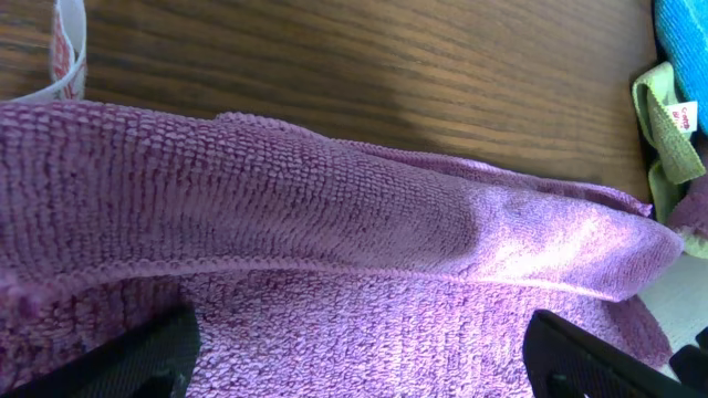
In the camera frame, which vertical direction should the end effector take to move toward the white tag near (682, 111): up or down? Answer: up
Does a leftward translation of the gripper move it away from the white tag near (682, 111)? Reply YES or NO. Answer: YES
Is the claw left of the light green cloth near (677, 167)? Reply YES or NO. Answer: YES
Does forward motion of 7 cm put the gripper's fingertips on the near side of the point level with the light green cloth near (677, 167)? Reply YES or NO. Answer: YES
